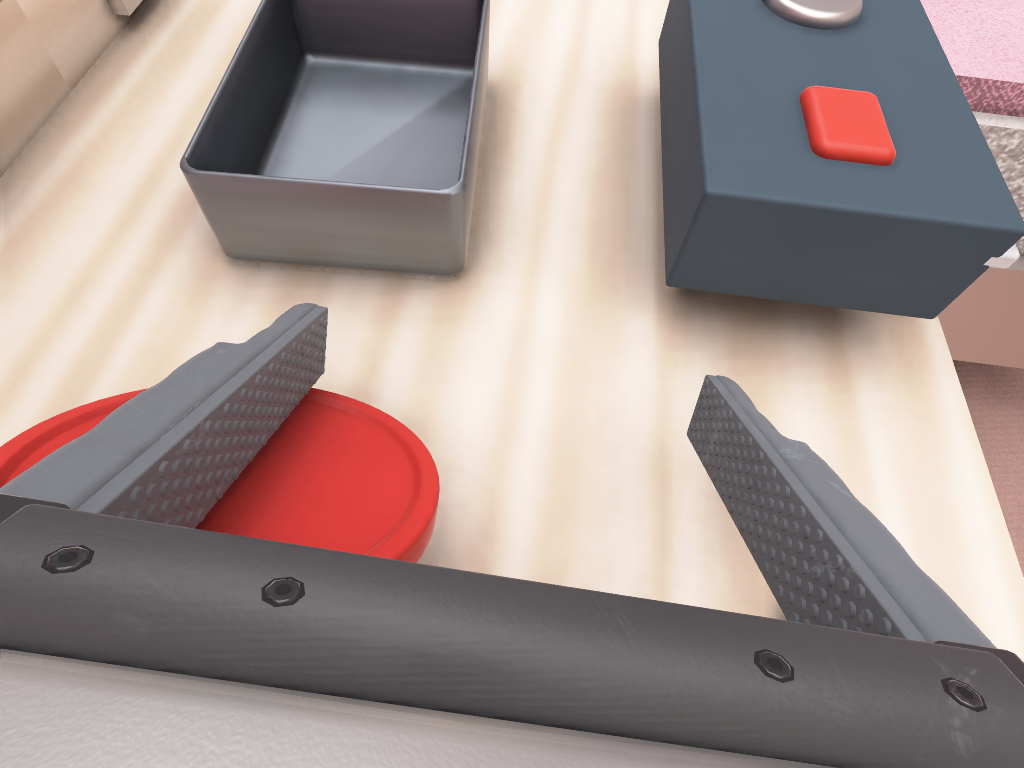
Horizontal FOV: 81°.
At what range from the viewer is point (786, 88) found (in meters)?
0.24

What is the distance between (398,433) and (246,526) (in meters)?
0.06

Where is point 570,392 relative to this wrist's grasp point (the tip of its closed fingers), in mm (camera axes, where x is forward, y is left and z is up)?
(38, -23, -7)

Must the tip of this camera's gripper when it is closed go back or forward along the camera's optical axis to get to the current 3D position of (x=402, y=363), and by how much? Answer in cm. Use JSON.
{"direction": "forward", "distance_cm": 4.0}

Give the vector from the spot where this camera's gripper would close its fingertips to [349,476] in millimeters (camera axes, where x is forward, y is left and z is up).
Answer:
(-50, 43, -28)

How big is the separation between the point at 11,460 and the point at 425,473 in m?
0.10

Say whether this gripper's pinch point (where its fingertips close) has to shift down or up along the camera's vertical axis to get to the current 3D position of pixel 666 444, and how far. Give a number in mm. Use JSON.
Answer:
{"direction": "down", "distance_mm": 28}

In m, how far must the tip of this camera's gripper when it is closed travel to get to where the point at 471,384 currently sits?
0.04

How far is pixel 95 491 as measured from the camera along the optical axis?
0.313 ft

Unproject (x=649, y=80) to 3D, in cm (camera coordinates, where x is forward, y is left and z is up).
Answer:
(36.3, -8.3, 18.3)

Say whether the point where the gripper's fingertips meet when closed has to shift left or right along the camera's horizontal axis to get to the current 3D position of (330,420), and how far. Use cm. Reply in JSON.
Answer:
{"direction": "left", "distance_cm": 5.6}

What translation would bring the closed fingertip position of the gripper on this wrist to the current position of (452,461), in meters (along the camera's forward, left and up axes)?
(0.019, 0.023, -0.033)

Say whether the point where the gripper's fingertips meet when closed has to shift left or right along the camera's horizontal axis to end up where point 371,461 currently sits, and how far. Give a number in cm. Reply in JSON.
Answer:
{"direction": "left", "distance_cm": 3.9}

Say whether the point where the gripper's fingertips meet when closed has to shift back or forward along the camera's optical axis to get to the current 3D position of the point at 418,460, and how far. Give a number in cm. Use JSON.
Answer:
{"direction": "back", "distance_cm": 4.1}

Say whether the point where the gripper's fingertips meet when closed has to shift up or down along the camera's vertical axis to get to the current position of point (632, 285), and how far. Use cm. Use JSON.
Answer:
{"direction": "up", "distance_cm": 4.2}

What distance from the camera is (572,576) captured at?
8.18 inches

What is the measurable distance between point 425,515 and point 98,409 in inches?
3.81

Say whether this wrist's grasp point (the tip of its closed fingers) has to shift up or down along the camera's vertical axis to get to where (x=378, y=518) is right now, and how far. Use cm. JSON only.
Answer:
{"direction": "down", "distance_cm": 3.6}

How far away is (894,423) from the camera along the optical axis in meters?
0.25

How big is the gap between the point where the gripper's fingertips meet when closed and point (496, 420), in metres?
0.04
